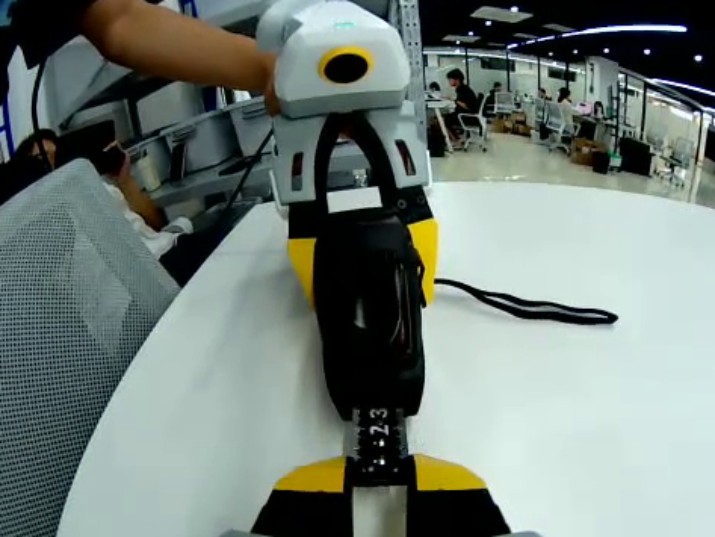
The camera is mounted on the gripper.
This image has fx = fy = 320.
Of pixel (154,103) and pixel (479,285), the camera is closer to pixel (479,285).
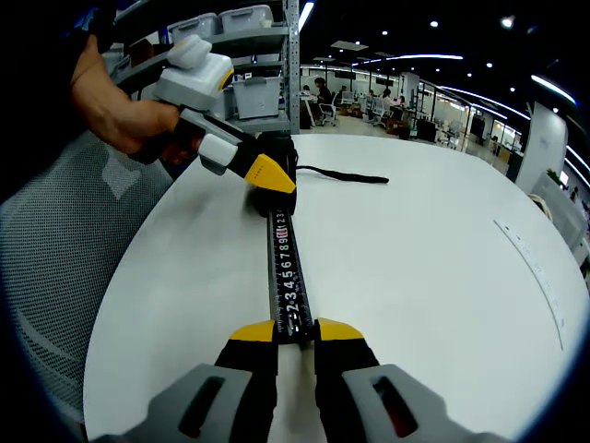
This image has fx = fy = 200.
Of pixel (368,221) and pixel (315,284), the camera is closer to pixel (315,284).
